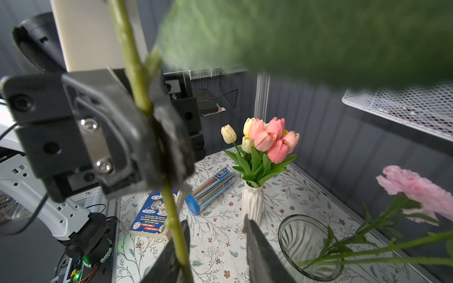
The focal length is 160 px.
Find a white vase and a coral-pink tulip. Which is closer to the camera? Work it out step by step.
White vase: at (252, 193), depth ~ 41.3 cm
Coral-pink tulip: at (265, 139), depth ~ 29.4 cm
Compare the depths: 29.4 < 41.3
Closer to the camera: coral-pink tulip
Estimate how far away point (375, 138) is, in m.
0.436
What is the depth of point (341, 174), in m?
0.548
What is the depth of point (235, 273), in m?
0.413
